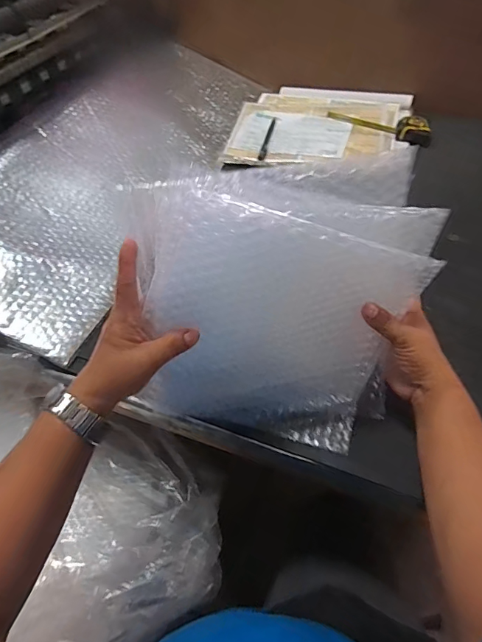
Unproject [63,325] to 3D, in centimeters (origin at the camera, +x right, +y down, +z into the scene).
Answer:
(-23.2, 0.6, 57.6)

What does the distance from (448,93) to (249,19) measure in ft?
1.42

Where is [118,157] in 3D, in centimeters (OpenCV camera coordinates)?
(-21.9, -29.3, 78.8)

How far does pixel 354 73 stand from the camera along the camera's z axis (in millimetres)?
936

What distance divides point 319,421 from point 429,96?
76.5 cm

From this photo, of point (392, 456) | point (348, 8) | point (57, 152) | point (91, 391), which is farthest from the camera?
point (348, 8)

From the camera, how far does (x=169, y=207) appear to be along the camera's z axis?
33.7 cm

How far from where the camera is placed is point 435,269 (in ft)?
1.35

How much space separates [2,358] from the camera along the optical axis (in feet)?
1.81

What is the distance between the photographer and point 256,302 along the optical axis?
40.6 cm

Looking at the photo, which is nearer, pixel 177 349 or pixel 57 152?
pixel 177 349

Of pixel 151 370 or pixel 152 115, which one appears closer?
pixel 151 370

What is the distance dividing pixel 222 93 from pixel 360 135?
32.4cm

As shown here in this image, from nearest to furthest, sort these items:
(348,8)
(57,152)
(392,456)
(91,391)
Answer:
(91,391)
(392,456)
(57,152)
(348,8)

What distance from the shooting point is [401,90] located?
0.92m

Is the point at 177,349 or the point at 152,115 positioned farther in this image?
the point at 152,115

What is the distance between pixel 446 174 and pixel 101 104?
0.70 m

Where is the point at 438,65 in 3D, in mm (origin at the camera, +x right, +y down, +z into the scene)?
(384, -497, 859)

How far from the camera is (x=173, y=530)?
0.49 metres

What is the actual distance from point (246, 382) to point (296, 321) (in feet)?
0.28

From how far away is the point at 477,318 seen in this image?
587 millimetres

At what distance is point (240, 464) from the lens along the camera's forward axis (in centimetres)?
99.2

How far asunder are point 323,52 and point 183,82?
11.87 inches
